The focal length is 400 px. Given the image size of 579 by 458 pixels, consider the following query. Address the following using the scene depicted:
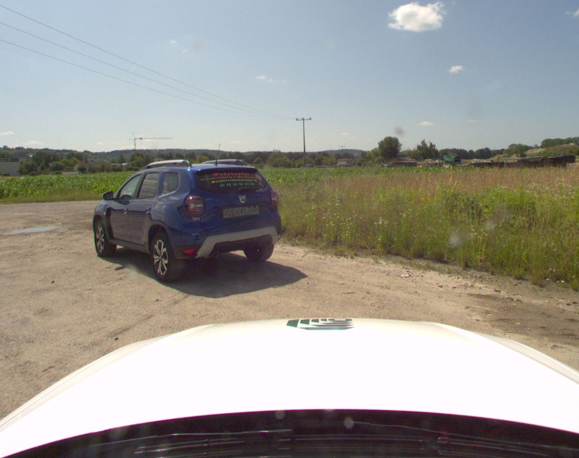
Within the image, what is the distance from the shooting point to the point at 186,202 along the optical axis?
17.7ft

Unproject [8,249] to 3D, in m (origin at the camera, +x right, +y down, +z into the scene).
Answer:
(-5.73, 0.35, 8.75)

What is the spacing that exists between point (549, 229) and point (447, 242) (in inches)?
60.1

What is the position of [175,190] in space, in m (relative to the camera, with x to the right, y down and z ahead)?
(-1.54, -0.54, 5.56)

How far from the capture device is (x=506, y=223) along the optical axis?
642 centimetres

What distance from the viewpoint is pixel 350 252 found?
6874 millimetres

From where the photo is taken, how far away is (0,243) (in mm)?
9468

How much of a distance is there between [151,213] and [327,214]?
3.79 metres

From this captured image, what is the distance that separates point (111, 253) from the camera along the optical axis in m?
7.81

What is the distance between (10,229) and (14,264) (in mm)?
5428

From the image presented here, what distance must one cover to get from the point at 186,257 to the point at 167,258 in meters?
0.24

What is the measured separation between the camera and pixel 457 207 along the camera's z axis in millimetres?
8307

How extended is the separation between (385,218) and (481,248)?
1920 mm

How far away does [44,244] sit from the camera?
30.1ft

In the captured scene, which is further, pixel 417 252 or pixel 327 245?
pixel 327 245

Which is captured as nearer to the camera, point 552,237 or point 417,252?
point 552,237

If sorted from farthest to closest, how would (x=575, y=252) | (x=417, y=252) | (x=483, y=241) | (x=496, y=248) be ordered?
(x=417, y=252) → (x=483, y=241) → (x=496, y=248) → (x=575, y=252)

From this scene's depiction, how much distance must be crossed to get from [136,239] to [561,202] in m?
7.29

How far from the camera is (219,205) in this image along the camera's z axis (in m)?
5.45

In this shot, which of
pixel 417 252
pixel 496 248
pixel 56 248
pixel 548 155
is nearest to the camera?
pixel 496 248

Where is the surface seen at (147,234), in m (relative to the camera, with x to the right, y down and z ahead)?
(-2.13, 0.06, 6.32)

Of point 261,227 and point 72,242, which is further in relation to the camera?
point 72,242

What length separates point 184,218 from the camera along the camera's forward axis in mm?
5343
